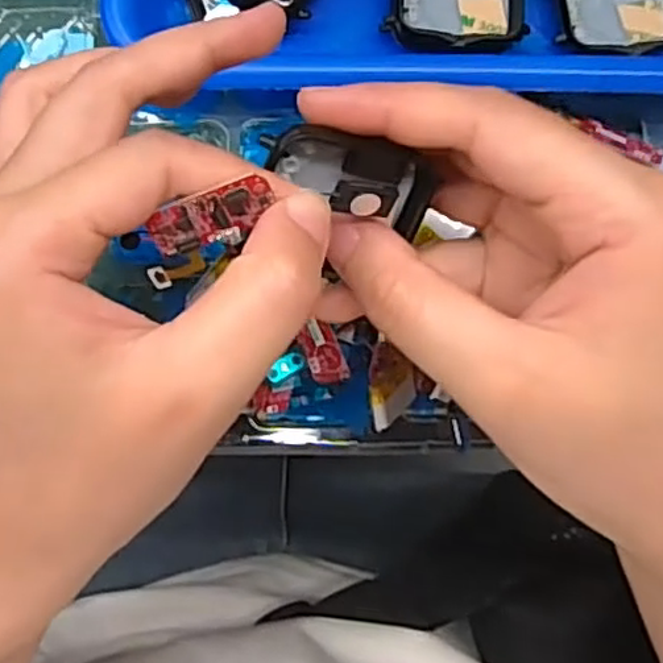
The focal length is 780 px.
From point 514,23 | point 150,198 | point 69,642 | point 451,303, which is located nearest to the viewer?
point 150,198

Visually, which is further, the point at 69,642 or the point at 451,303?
the point at 69,642

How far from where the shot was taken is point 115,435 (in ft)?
0.52

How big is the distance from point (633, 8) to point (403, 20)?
8.6cm

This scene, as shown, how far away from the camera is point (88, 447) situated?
0.517 feet

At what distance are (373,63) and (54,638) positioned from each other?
30.2 centimetres

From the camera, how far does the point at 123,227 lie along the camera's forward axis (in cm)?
15.8

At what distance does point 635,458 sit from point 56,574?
0.402 ft

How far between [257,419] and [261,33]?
0.437ft

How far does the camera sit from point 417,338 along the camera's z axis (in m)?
0.18

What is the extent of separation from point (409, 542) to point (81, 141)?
310 mm

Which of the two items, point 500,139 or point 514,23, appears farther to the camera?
point 514,23

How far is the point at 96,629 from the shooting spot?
0.39 metres

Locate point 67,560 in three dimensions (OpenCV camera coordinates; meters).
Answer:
(-0.056, 0.046, 0.170)

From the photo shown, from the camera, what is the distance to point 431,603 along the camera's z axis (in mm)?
381

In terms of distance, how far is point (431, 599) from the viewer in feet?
1.26

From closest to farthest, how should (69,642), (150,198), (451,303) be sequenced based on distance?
(150,198), (451,303), (69,642)

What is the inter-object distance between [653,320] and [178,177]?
10.2 centimetres

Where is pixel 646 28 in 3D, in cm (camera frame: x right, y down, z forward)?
(11.1, -10.9, 28.1)

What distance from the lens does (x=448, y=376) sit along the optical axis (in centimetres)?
18.2

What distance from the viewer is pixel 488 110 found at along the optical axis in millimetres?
171

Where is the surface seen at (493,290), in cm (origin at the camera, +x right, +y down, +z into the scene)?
(4.2, -1.3, 21.9)
